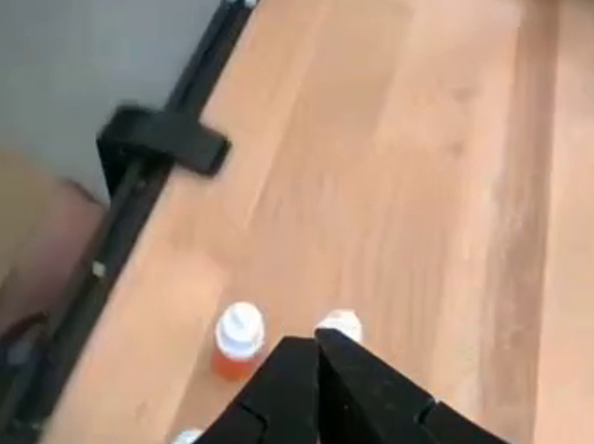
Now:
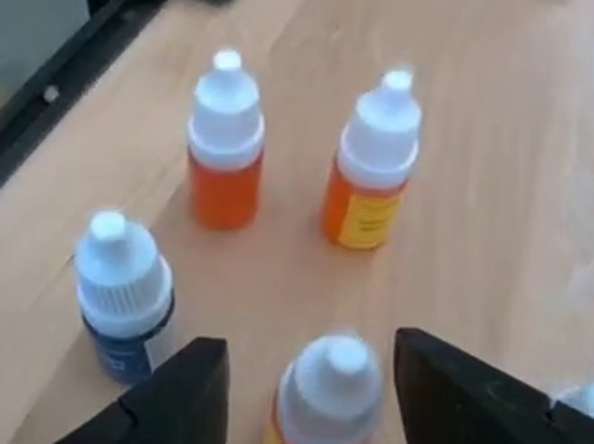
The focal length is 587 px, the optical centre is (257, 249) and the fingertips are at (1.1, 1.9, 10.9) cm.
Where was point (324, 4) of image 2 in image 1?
[286, 170]
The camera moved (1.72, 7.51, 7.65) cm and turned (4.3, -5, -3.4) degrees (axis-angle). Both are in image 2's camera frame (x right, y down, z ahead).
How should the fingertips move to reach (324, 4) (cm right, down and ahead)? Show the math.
In image 1: (286, 170)
Lens distortion: small
Without the rotation = (286, 170) rotated by (-4.3, 5, 3.4) degrees = (341, 217)
Disparity in y = 217 - 4 = 213 px
Pixels from centre = 217 - 249 = -32 px
Depth = (focal length · move down - pixels from centre · move ahead) / disparity = (587 · 7.51 - (-32) · 7.65) / 213 = (4408.37 - (-244.8)) / 213 = 4653.17 / 213 = 21.8 cm
Right of the camera = (x - centre x) · depth / focal length = (324 - 257) · 21.8 / 587 = 2.5 cm
Down from the camera = (y - centre y) · depth / focal length = (4 - 249) · 21.8 / 587 = -9.1 cm
Offset = (right, down, depth) - fingertips = (2.5, -9.1, 21.8) - (1.1, 1.9, 10.9) = (1.4, -11.0, 10.9) cm
If I closed now, would that point be between the fingertips? no
